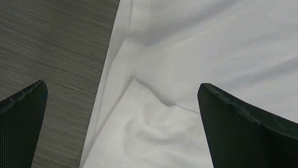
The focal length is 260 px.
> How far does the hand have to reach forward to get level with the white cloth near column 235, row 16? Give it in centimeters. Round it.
15 centimeters more.
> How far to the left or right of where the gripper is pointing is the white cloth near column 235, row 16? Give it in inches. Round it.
About 5 inches to the right, I think.
